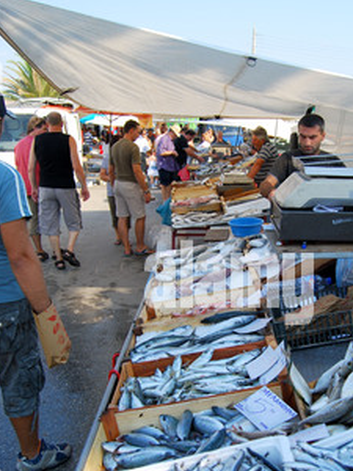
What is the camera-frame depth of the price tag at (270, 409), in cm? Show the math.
Edge pixels: (249, 395), (282, 427)
Physical span across the view ≈ 24.1 cm
Span in pixels = √((282 − 249)² + (427 − 395)²) = 46 px
Focal length ≈ 460 px
Depth = focal length × physical span ÷ span in pixels = 460 × 24.1 ÷ 46 = 241.0 cm
